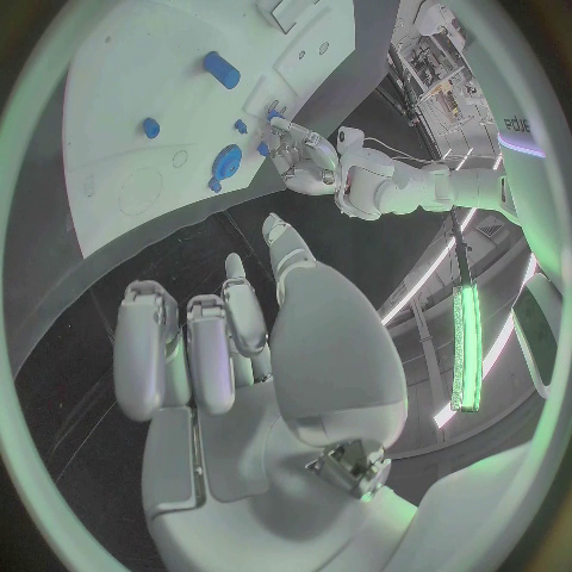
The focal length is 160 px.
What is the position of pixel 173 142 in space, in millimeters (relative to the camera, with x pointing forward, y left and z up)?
(128, 120, 129)

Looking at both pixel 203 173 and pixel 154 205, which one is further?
pixel 203 173

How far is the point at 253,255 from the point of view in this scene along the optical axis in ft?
3.58

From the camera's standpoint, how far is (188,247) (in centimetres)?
78.7

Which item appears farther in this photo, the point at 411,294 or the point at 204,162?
the point at 411,294

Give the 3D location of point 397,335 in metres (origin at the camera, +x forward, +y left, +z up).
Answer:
(2.200, -1.935, -0.658)

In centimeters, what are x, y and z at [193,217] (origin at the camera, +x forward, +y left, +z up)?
(31.8, 19.5, 12.3)

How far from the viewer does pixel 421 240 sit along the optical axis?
1024 mm

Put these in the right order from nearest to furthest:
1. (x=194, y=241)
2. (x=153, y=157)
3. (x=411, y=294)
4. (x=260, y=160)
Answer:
(x=153, y=157) → (x=260, y=160) → (x=194, y=241) → (x=411, y=294)

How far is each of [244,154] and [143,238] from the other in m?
0.23

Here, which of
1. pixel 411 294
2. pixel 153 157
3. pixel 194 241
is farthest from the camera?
pixel 411 294

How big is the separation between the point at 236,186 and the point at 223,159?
149 mm

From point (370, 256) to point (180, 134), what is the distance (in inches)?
48.51

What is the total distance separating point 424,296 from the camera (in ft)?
6.71

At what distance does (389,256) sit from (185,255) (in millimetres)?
1384

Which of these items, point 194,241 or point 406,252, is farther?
point 406,252

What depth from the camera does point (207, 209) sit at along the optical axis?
0.34m

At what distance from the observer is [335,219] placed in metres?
1.02

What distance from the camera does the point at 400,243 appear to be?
3.412ft

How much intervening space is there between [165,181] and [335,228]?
3.421ft

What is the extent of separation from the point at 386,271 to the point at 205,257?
1.29m

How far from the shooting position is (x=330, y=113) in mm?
392

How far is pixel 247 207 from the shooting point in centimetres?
101.8
